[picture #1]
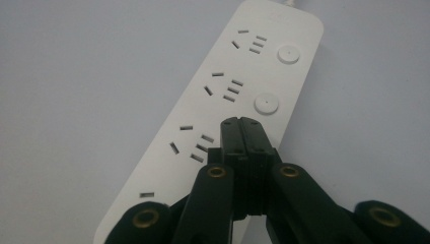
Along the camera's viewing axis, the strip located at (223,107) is 5.3 inches out.
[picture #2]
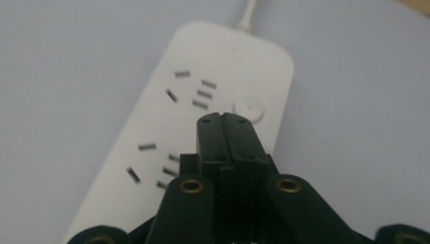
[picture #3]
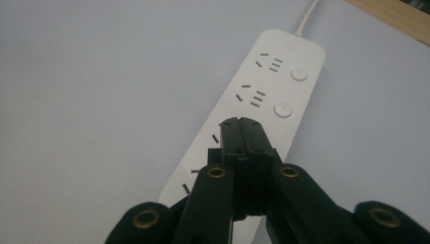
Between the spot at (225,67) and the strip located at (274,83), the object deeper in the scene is the spot at (225,67).
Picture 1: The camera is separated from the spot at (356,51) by 7.4 inches.
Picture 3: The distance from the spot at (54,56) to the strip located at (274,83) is 9.3 inches.
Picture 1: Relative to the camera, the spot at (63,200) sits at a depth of 5.6 inches.
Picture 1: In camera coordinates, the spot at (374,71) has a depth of 7.1 inches.
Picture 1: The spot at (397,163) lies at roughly 5.9 inches from the camera.
